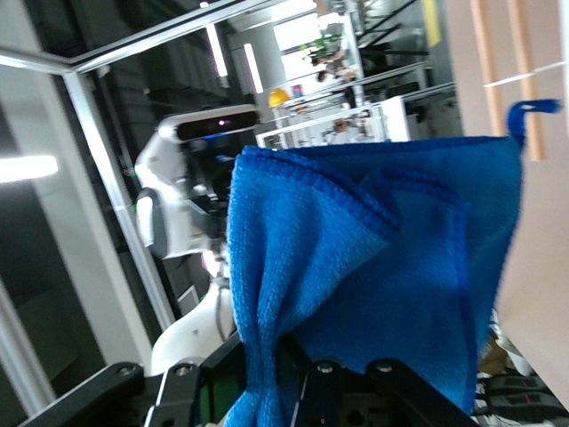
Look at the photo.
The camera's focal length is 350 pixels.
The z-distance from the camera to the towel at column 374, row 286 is 0.135 metres.
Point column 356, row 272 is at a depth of 0.134 metres.
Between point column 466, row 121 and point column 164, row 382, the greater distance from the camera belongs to point column 466, row 121.
